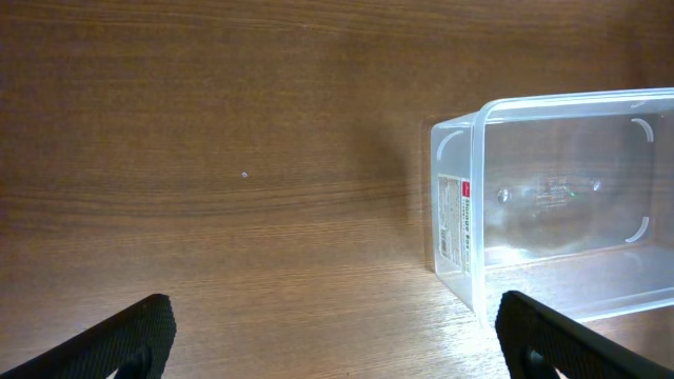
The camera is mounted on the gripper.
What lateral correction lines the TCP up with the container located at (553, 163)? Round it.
Just about 0.24m right.
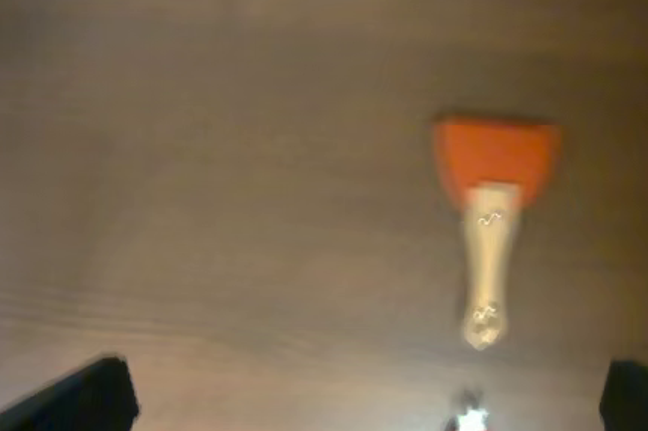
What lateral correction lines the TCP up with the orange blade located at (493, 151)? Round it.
Just about 0.11m right.
